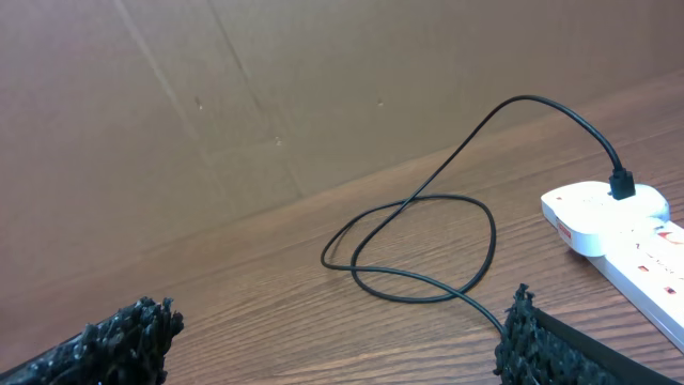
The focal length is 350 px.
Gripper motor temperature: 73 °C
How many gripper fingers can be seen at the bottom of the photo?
Two
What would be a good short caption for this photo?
Looped black cable on a wooden surface
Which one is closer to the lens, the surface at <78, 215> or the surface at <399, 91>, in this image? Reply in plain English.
The surface at <399, 91> is nearer.
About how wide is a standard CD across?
A standard CD is about 12 centimetres across.
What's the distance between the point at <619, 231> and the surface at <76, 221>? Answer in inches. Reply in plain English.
Close to 35.1 inches.
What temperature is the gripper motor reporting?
73 °C
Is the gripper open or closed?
The gripper is open, with its fingers spread wide apart.
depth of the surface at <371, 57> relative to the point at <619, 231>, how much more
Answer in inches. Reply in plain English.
11.7 inches farther.
